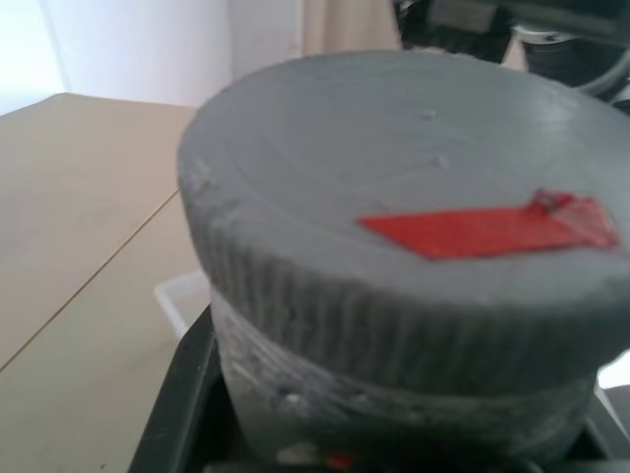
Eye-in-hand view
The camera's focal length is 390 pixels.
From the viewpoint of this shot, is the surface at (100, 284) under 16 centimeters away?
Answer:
No
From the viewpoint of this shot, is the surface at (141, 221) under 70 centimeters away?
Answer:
Yes
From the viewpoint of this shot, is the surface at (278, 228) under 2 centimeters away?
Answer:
No
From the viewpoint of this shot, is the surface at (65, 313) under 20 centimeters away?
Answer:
No
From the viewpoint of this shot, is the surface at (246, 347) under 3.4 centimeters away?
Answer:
No
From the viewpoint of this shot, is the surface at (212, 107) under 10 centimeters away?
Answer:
Yes
